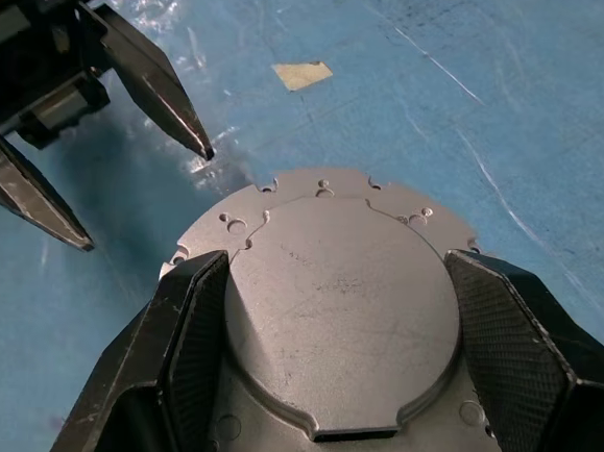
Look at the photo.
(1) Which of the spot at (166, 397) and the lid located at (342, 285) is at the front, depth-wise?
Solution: The spot at (166, 397)
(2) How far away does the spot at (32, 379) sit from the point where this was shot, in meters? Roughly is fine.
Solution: 0.16 m
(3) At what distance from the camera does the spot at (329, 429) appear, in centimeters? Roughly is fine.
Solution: 7 cm
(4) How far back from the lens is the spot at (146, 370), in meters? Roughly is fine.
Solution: 0.06 m
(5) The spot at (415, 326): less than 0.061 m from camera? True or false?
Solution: False
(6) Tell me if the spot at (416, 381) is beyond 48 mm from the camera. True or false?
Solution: True
